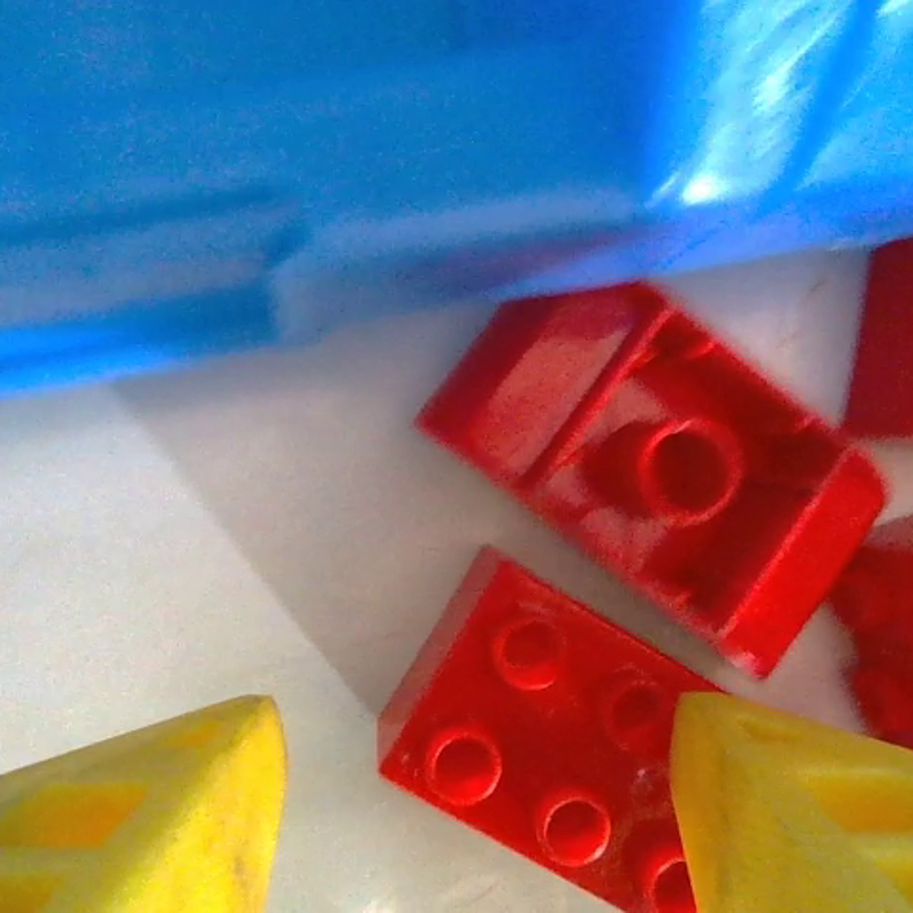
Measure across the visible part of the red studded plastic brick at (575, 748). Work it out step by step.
Physical size ≈ 3.2 cm
Opposite edges: (514, 849), (640, 643)
Size in pixels = sqrt((640 - 514)^2 + (849 - 643)^2) = 241 px
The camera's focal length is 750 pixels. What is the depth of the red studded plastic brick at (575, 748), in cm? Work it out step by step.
Distance from the camera = focal length * physical size / size in pixels = 750 * 3.2 / 241 = 10.0 cm
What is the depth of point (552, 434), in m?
0.093
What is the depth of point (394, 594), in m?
0.111
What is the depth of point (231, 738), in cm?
7.9
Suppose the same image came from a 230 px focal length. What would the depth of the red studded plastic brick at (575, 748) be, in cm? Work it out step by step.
Distance from the camera = focal length * physical size / size in pixels = 230 * 3.2 / 241 = 3.1 cm
